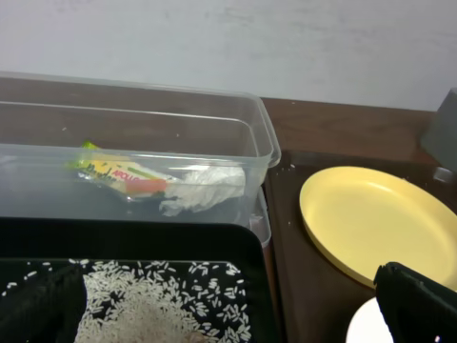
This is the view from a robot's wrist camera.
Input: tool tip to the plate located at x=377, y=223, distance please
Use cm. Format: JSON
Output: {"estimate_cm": 30.9}
